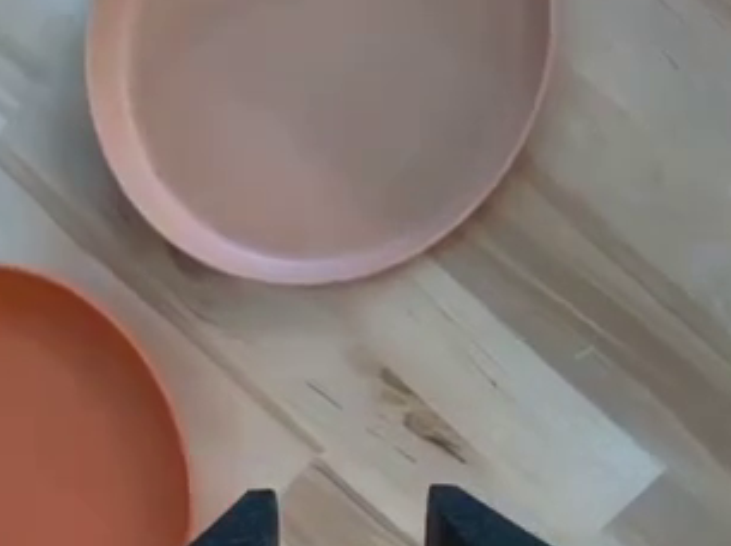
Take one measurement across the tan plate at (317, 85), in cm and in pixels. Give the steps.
Real size ≈ 17.9 cm
Edge pixels: (97, 120), (533, 120)
Size in pixels = 533 − 97 = 436 px
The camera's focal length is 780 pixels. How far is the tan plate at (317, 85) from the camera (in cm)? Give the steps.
Depth = focal length × real size ÷ size in pixels = 780 × 17.9 ÷ 436 = 32.0 cm
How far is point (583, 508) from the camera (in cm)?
30.8
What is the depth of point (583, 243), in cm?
29.8
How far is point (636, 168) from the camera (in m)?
0.29
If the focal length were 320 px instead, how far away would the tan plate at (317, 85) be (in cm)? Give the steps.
Depth = focal length × real size ÷ size in pixels = 320 × 17.9 ÷ 436 = 13.1 cm
